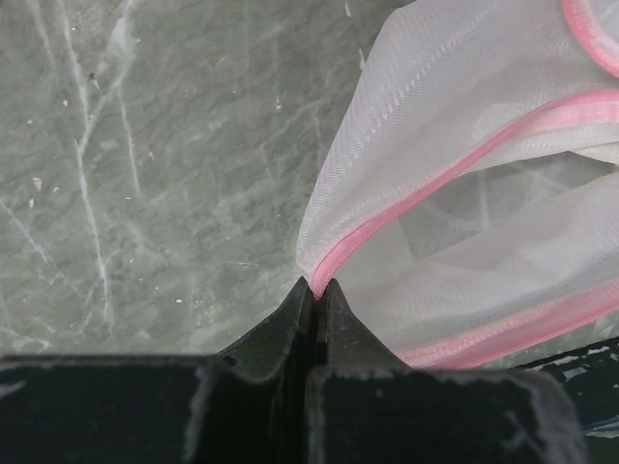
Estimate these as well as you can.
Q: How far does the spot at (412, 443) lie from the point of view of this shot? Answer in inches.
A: 1.2 inches.
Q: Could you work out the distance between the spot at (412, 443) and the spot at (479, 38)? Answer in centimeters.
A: 18.3 centimeters.
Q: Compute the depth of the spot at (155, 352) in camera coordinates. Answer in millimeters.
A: 275 millimeters.
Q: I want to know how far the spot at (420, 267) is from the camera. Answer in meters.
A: 0.230 meters.
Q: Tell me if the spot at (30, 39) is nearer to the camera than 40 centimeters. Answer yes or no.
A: Yes.
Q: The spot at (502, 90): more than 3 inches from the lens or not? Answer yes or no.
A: Yes.
